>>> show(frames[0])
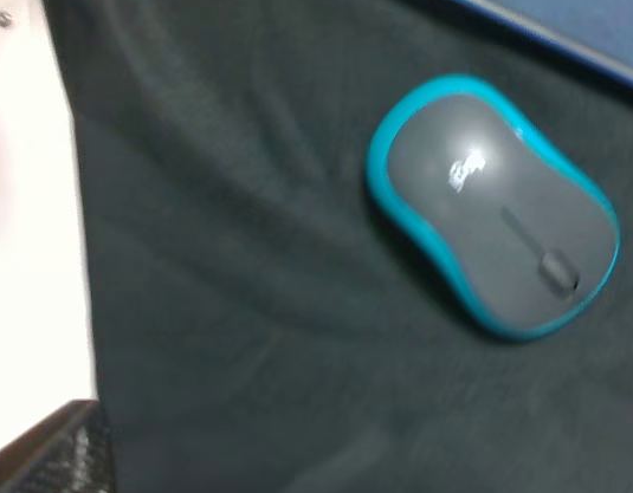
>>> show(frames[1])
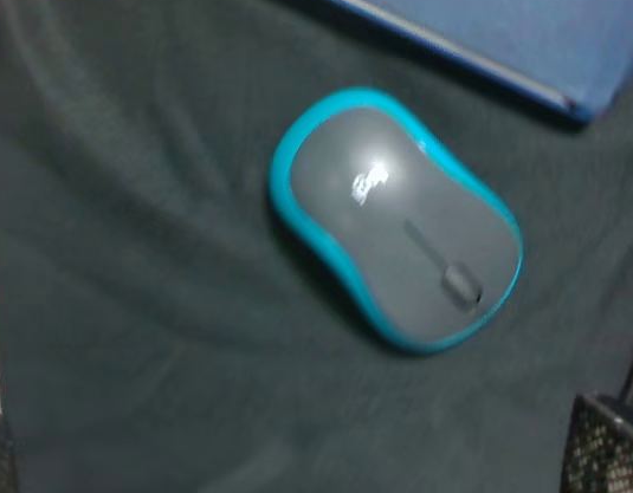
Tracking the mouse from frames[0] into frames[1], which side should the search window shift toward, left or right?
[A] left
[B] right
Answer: A
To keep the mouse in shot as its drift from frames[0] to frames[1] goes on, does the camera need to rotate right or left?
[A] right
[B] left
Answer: B
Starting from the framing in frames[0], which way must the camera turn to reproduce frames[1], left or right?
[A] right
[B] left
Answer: A
